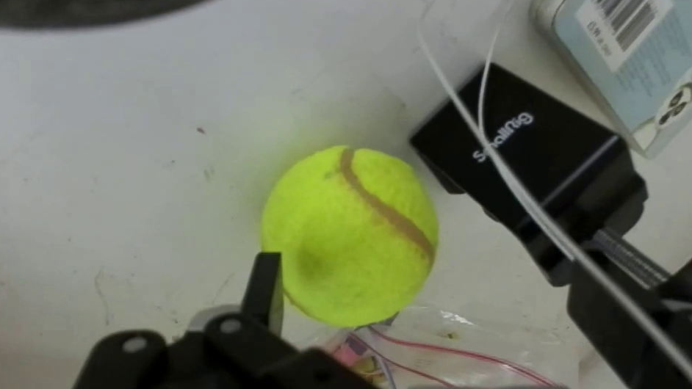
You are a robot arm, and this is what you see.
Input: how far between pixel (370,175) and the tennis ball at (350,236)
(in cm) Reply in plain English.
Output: Going straight from pixel (370,175) to the tennis ball at (350,236) covers 2.1 centimeters.
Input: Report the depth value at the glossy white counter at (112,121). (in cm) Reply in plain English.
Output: The distance between the lens and the glossy white counter at (112,121) is 15.5 centimeters.
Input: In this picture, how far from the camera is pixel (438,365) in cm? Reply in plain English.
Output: Pixel (438,365) appears at a camera distance of 24.8 centimeters.
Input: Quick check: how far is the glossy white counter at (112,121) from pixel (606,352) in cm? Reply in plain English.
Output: Measured in 3D, the distance from the glossy white counter at (112,121) to pixel (606,352) is 15.0 centimeters.
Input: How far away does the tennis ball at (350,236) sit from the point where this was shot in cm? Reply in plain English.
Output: The depth of the tennis ball at (350,236) is 16.5 centimeters.
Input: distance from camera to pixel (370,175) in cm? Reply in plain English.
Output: Pixel (370,175) is at a depth of 17.0 centimeters.
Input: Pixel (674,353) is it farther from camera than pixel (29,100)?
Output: No.
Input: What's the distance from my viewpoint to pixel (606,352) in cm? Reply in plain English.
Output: Along the camera's viewing axis, pixel (606,352) is 14.3 centimeters out.
